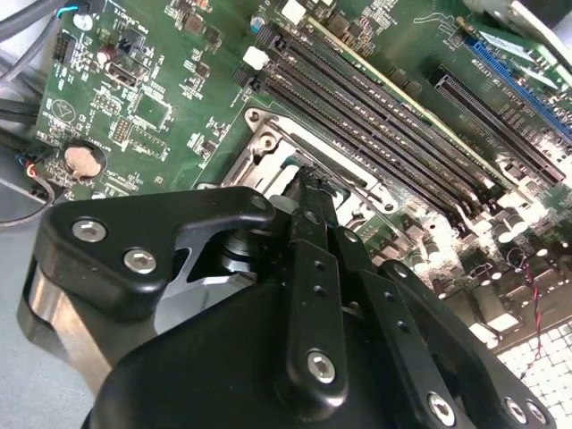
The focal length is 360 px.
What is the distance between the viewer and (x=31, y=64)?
7.42 inches

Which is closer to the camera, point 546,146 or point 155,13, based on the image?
point 155,13

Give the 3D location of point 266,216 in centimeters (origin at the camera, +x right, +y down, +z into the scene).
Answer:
(-0.5, 0.1, 11.2)

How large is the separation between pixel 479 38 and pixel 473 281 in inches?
6.48

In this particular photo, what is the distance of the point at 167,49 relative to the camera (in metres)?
0.17

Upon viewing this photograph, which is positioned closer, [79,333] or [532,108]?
[79,333]

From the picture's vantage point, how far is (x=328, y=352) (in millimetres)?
66

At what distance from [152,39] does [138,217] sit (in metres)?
0.12

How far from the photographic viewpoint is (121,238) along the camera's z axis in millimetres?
73

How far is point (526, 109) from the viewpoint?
0.17 metres

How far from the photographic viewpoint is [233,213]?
102mm

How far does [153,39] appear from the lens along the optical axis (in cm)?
16.3

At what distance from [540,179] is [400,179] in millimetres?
75

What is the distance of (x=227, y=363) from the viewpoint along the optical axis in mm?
63

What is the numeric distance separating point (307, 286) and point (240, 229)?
32mm

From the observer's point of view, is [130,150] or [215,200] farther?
[130,150]

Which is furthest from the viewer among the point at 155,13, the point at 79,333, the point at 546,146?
the point at 546,146

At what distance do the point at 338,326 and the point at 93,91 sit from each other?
17.5 centimetres

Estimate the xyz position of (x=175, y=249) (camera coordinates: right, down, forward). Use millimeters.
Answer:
(-26, 9, 86)

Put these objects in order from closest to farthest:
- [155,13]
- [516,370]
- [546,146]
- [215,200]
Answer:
[215,200], [155,13], [546,146], [516,370]

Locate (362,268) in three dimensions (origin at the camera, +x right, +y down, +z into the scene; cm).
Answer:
(2.4, 1.7, 10.8)

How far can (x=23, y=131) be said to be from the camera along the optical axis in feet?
0.70

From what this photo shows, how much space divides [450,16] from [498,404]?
0.481 ft
